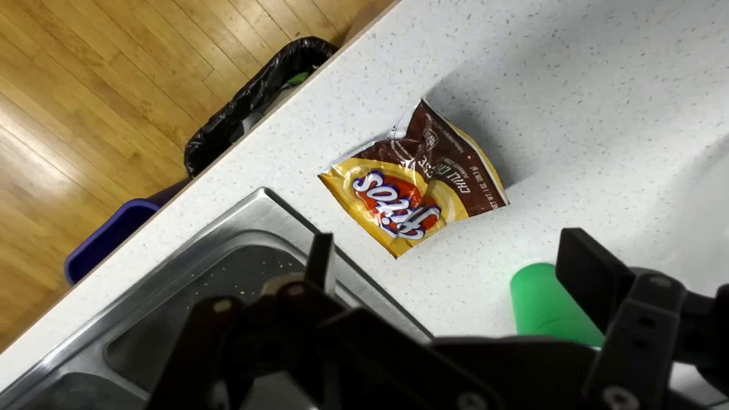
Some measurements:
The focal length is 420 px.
Q1. What's the camera depth reading for the spot at pixel [228, 105] in mm?
A1. 761mm

Q2. Let me know how far beyond the spot at pixel [676, 19] the spot at pixel [80, 264] sits along the viewing direction. Use mm.
A2. 725mm

Q3. Find the depth of the spot at pixel [545, 222]. Use mm.
A3. 404mm

Q4. How far is the spot at pixel [656, 213] from where the picture was taken in mm?
A4. 390mm

